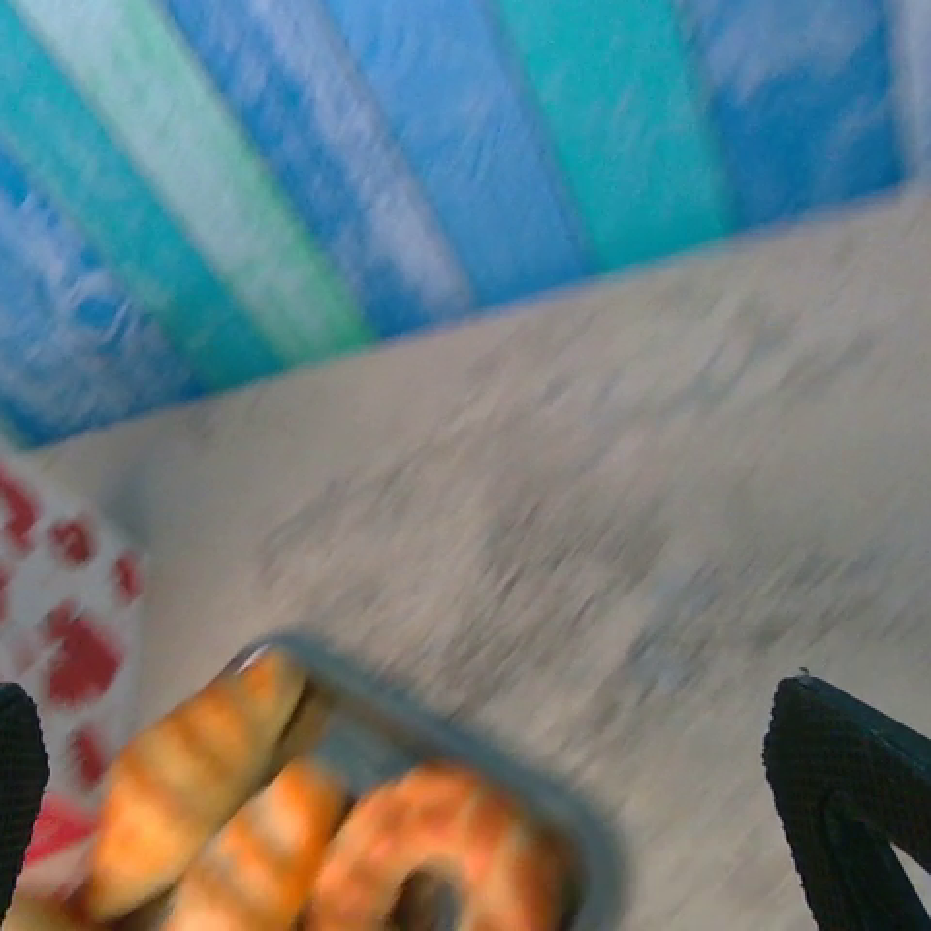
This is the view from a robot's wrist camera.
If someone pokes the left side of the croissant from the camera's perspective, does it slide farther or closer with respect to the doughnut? closer
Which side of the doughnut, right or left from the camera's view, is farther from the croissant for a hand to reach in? right
